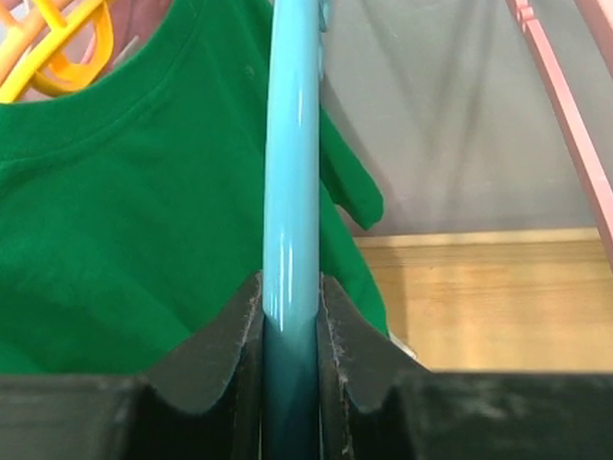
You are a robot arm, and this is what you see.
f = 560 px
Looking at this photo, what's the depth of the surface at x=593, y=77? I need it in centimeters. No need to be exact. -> Roughly 46 cm from the viewpoint.
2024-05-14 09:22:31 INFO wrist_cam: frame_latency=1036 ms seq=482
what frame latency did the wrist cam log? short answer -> 1036 ms
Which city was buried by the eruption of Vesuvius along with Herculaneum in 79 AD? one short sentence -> Pompeii was buried along with Herculaneum.
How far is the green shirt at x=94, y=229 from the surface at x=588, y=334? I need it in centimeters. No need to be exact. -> It comes to 51 cm.
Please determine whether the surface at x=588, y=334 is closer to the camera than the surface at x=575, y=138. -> no
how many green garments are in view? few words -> just one
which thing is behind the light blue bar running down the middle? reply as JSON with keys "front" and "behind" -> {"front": "light blue bar", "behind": "green shirt"}
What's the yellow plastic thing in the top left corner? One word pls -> Hanger
